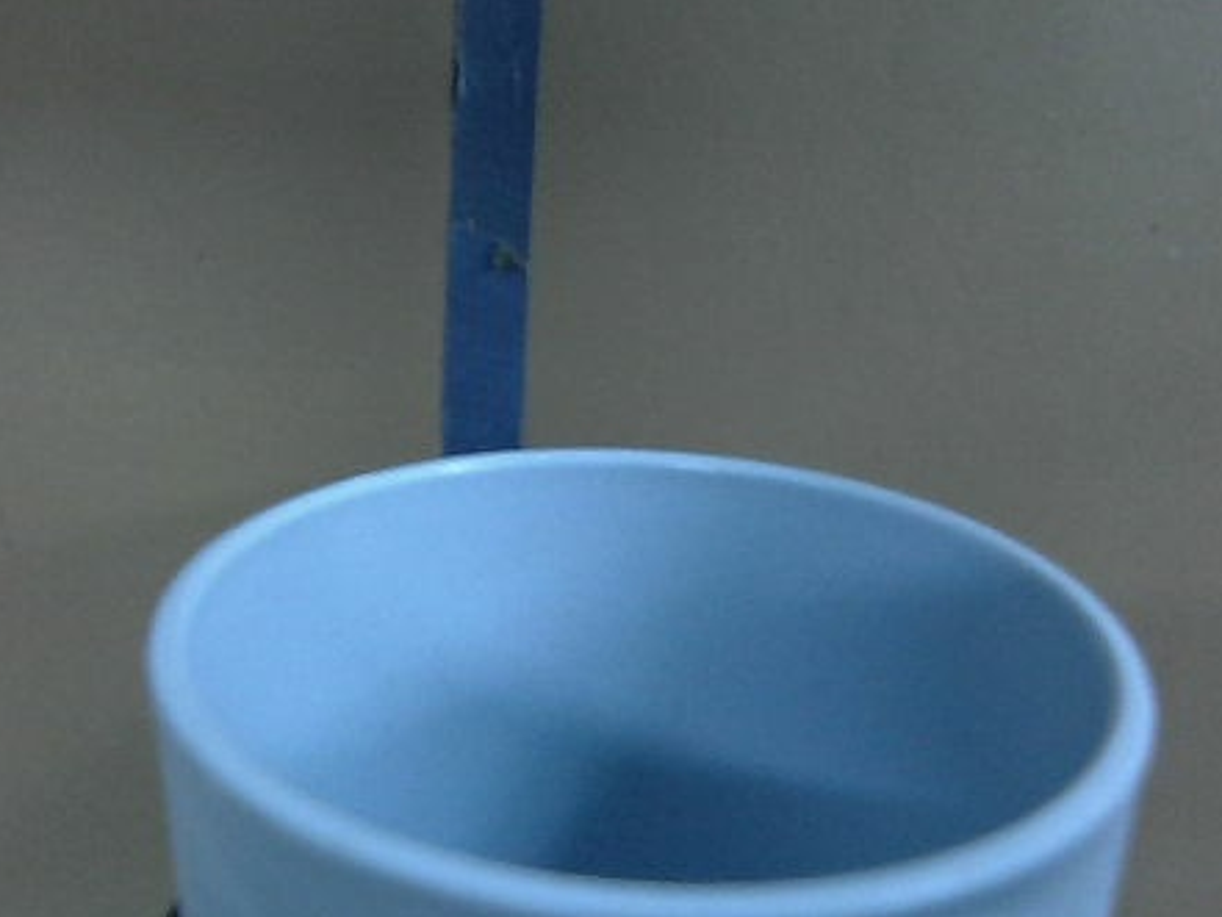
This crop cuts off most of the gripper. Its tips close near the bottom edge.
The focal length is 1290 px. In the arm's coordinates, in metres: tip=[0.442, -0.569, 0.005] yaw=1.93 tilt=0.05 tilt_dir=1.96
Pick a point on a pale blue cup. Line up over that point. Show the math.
Pale blue cup: at (652, 838)
Going straight down, the gripper lands at: (587, 879)
Offset right in the picture ≈ 0.008 m
Offset up in the picture ≈ 0.004 m
Picture right, in the arm's axes = (cos(yaw), sin(yaw)) = (cos(1.93), sin(1.93)) = (-0.352, 0.936)
Picture up, in the arm's axes = (-sin(yaw), cos(yaw)) = (-0.936, -0.352)
Move = offset right × picture right + offset up × picture up = 0.008 × (-0.352, 0.936) + 0.004 × (-0.936, -0.352) = (-0.007, 0.006) m
Target = tip + move = (0.442, -0.569) + (-0.007, 0.006) = (0.435, -0.563) m
Length of the move = √((-0.007)² + 0.006²) = 0.009 m
Lined up to begin with (within 0.02 m)? 0.009 < 0.02, so yes
